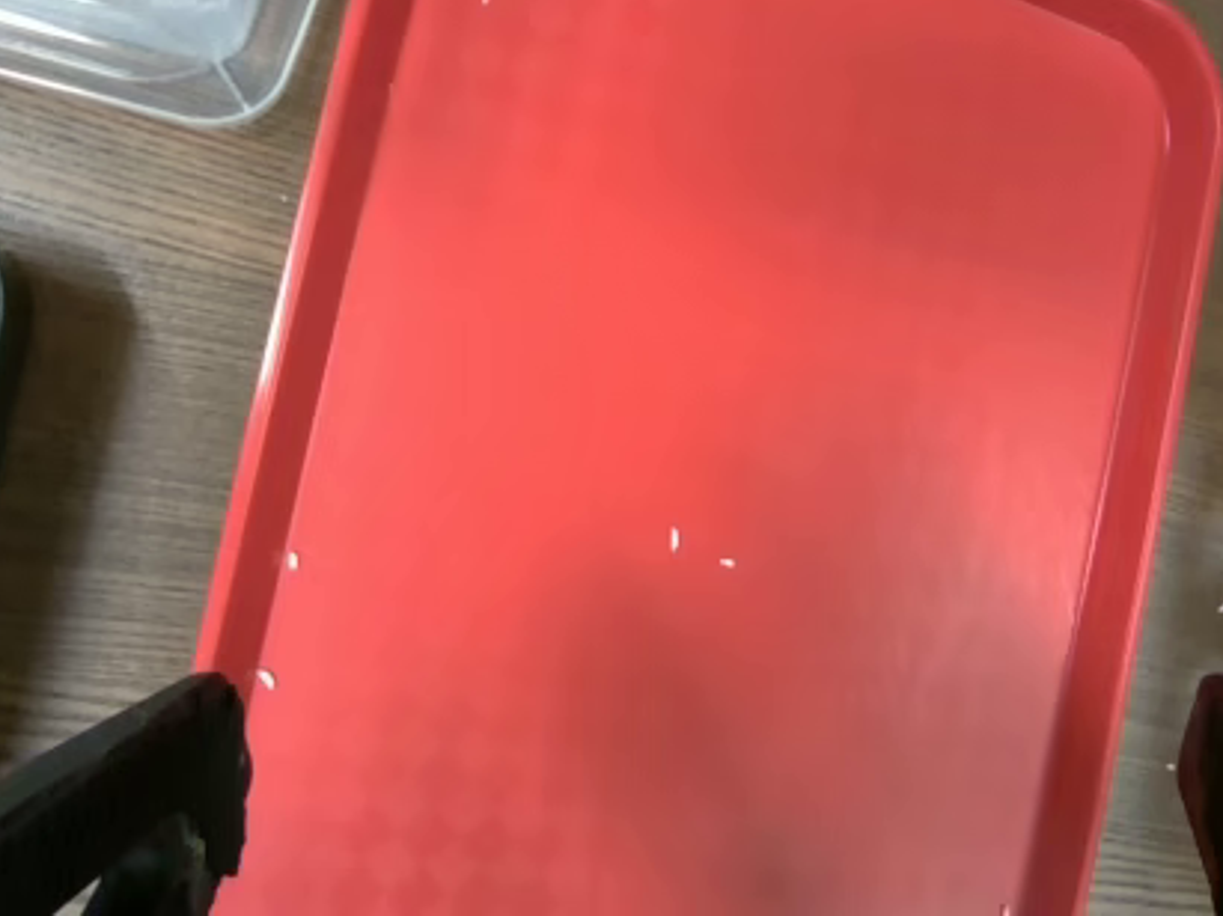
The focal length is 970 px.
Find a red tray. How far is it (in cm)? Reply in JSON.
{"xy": [709, 438], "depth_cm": 30.8}
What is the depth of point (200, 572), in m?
0.27
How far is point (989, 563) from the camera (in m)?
0.34
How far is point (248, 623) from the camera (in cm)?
26.1
